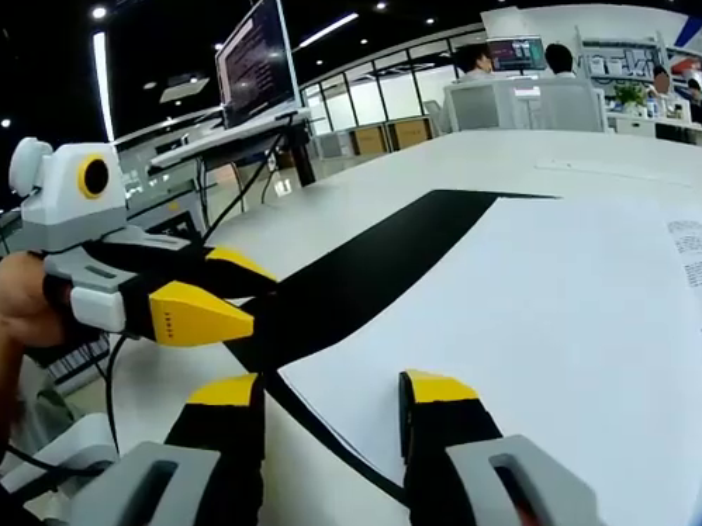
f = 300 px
distance the page at column 540, row 338 to the spot at pixel column 197, row 328 - 0.163 metres
the page at column 540, row 338 observed depth - 0.120 metres
farther target (the spot at pixel column 193, row 345, the spot at pixel column 526, row 214) - The spot at pixel column 526, row 214
the spot at pixel column 87, row 194 camera depth - 0.121 metres
closer one (the spot at pixel column 197, row 328, the spot at pixel column 360, row 290) - The spot at pixel column 197, row 328
camera depth of the spot at pixel column 362, row 280 - 0.216 metres
distance camera to the spot at pixel column 196, row 319 - 0.118 metres
line length the spot at pixel column 196, row 319 to the spot at pixel column 362, row 280 - 0.126 metres
